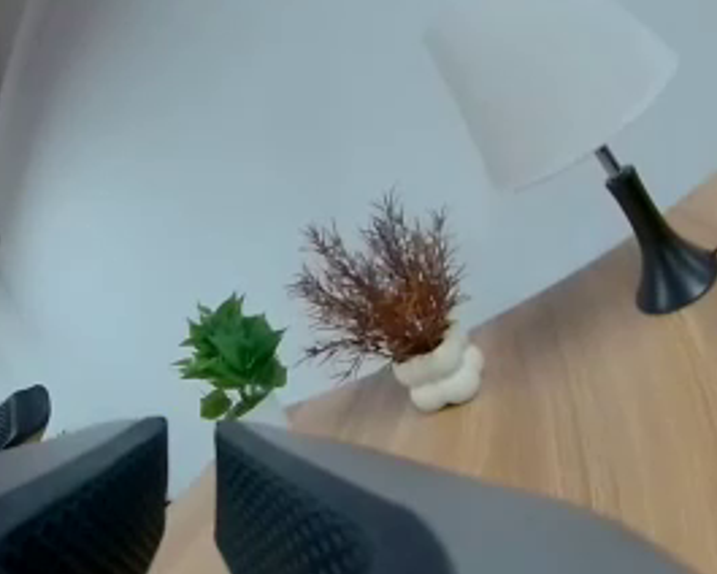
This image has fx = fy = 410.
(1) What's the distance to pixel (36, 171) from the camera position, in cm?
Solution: 171.1 centimetres
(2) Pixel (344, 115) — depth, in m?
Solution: 1.080 metres
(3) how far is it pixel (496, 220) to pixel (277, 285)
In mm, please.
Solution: 730 millimetres
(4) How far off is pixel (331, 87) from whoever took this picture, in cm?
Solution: 105.6 centimetres
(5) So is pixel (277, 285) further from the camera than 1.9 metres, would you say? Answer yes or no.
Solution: No
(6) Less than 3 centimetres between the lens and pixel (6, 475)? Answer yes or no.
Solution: No
